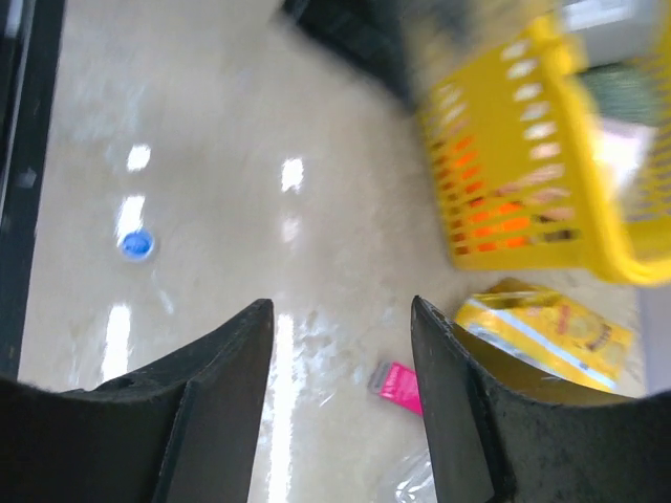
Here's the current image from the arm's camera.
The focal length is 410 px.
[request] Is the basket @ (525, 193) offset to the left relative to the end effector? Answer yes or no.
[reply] No.
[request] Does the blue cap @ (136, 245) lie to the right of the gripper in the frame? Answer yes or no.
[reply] No.
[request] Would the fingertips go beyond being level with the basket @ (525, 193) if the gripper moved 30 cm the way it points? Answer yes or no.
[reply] Yes.
